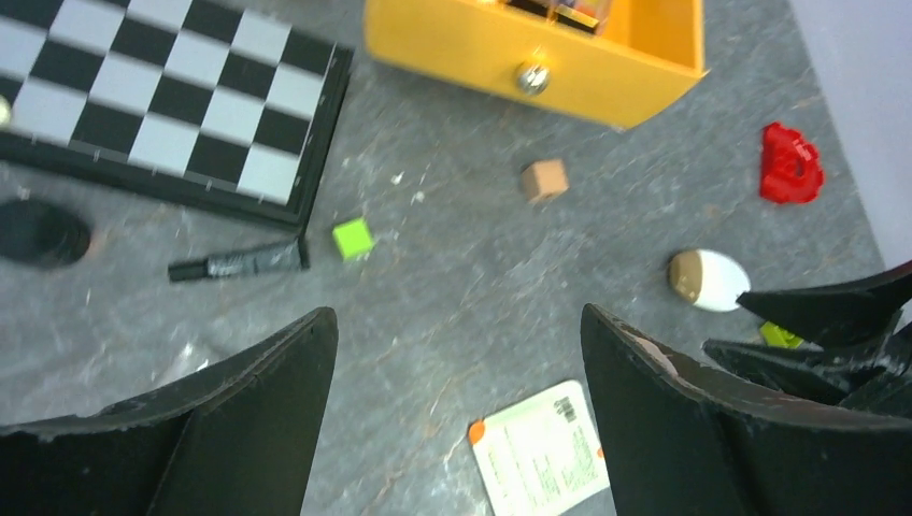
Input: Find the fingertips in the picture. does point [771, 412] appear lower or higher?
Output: lower
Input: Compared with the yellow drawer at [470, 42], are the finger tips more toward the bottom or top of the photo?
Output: bottom
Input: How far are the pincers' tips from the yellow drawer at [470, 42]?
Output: 21.5 cm
